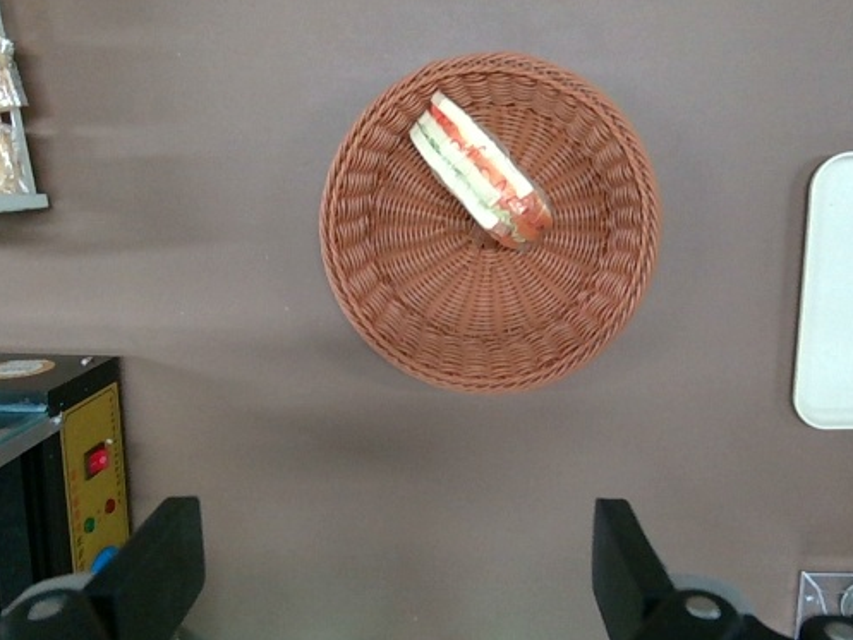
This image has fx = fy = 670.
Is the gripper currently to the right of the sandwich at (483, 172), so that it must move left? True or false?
False.
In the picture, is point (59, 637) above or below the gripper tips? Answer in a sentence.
In the picture, point (59, 637) is below the gripper tips.
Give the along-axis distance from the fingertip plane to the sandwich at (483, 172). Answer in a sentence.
The axial distance from the jaws to the sandwich at (483, 172) is 370 millimetres.
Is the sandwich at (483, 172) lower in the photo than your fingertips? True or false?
False.
